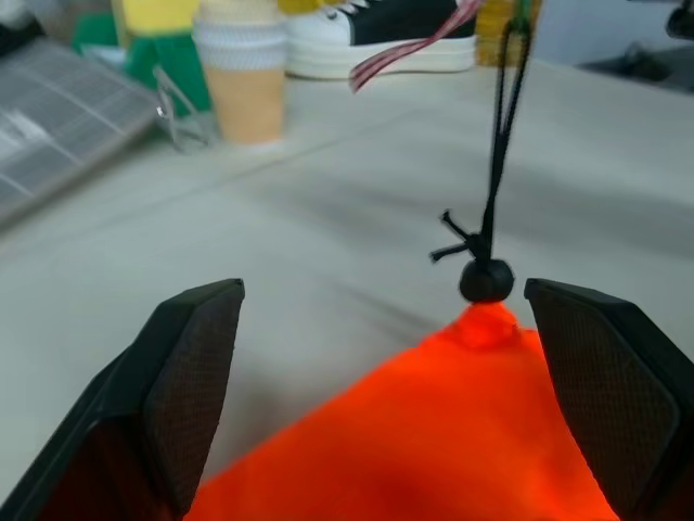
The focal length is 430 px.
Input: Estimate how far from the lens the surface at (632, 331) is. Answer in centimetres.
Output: 6.9 centimetres
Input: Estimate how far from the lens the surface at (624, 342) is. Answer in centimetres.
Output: 6.8 centimetres
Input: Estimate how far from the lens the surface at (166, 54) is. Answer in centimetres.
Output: 35.7 centimetres
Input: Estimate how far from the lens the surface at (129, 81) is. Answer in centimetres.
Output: 33.2 centimetres
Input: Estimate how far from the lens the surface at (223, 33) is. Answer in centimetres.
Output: 30.5 centimetres
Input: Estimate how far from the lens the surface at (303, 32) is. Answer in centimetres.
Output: 48.5 centimetres
